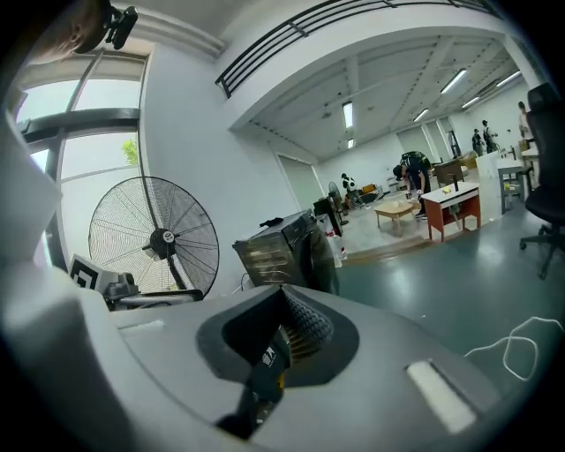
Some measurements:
As far as I can tell, the dark metal cabinet at pixel (282,252) is 0.8m from the camera.
The camera is separated from pixel (178,284) by 0.6m.
From where the picture was taken, pixel (269,145) is about 2.7m away.
Of pixel (336,263) and pixel (260,146), the more distant from the viewpoint is pixel (260,146).
